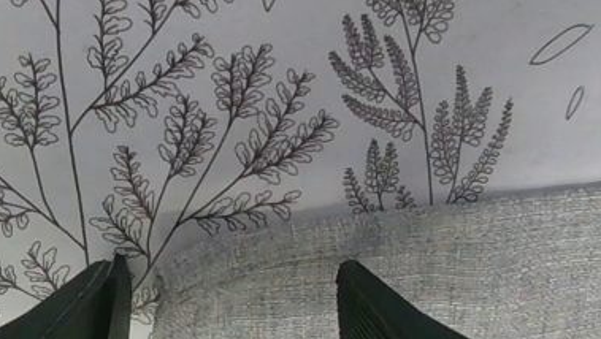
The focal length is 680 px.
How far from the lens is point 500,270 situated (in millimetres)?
160

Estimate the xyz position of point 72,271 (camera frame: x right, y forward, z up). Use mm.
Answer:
(-50, 145, -22)

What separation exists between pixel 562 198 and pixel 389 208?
1.50 inches

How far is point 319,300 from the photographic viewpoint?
158mm

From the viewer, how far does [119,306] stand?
140mm

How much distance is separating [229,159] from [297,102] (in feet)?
0.060

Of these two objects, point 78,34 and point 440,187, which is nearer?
point 78,34

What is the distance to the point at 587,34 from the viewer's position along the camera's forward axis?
13.9cm

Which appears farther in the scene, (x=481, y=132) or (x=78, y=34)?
(x=481, y=132)

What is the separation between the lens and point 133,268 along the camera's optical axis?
0.484ft

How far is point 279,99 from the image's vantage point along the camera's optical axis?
0.136 meters

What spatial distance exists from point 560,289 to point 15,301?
127 mm

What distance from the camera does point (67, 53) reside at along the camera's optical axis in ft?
0.412

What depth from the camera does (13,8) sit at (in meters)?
0.120

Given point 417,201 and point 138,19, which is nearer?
point 138,19

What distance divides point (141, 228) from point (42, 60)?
0.134 ft

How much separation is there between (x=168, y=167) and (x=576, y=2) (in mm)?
86

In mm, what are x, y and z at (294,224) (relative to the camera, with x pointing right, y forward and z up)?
(-2, 147, -12)

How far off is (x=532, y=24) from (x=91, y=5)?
0.276 feet

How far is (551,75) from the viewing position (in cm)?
14.2

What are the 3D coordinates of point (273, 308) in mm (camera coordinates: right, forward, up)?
(-7, 157, -32)
